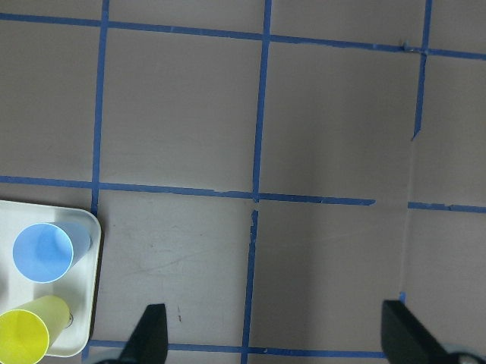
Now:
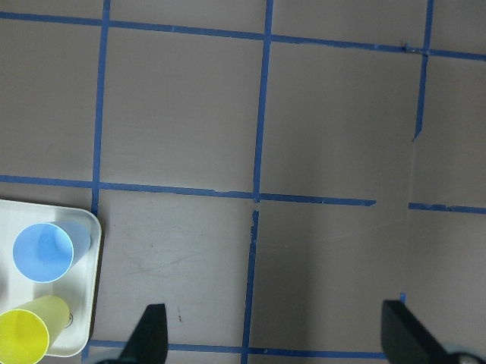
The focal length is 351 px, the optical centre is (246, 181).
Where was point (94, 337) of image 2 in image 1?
[94, 337]
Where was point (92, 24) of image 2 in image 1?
[91, 25]
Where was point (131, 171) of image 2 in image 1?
[131, 171]
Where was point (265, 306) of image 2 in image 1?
[265, 306]
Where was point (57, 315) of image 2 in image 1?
[57, 315]
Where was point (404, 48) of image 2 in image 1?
[402, 47]
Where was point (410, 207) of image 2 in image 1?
[409, 206]
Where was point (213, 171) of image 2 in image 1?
[212, 171]
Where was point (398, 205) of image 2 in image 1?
[397, 205]
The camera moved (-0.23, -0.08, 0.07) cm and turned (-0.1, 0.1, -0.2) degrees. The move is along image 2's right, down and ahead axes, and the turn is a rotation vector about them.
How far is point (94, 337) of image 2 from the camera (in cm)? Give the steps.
In image 1: (94, 337)
Lens distortion: small
Without the rotation = (94, 337) rotated by (0.1, -0.1, 0.2) degrees = (93, 336)
Disparity in x = 93 − 94 = -1 px, too small to triangulate
Depth ≈ 52.9 cm
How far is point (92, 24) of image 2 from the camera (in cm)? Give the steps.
In image 1: (91, 25)
Lens distortion: small
Without the rotation = (91, 25) rotated by (0.1, -0.1, 0.2) degrees = (91, 24)
Disparity in x = 91 − 92 = -1 px, too small to triangulate
Depth ≈ 51.2 cm
